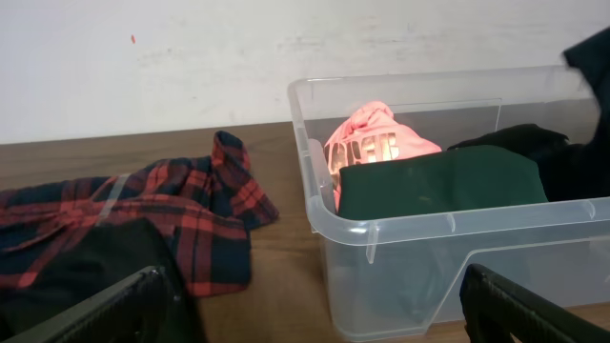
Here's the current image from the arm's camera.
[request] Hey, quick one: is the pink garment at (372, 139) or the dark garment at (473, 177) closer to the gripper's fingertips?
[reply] The dark garment
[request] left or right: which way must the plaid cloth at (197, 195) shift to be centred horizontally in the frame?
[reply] Right
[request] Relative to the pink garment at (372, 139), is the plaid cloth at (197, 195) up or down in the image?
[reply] Down
